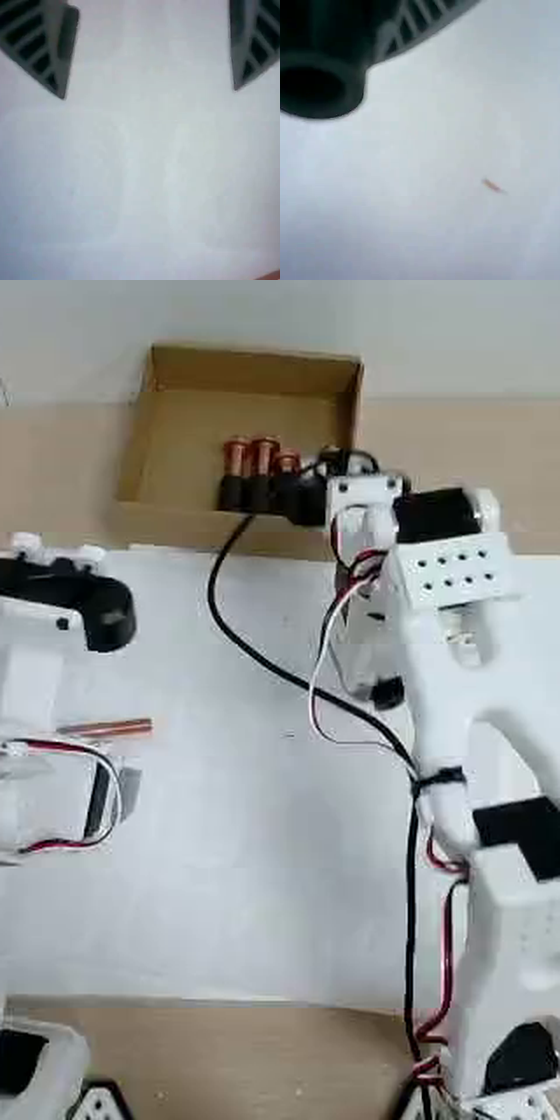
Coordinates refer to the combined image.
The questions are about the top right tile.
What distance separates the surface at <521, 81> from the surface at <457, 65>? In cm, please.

They're about 4 centimetres apart.

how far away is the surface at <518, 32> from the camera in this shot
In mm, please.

The camera is 160 millimetres from the surface at <518, 32>.

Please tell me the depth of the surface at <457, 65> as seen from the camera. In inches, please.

Estimated at 7 inches.

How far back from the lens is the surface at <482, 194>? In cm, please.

Roughly 21 centimetres from the viewpoint.

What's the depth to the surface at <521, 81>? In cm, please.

17 centimetres from the camera.

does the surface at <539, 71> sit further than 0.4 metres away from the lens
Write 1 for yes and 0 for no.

0

